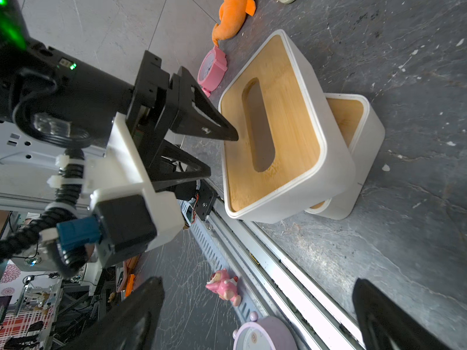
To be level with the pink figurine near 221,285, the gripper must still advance 14.5 cm.
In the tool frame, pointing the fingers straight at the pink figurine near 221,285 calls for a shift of 6.5 cm to the left and 19.8 cm down.
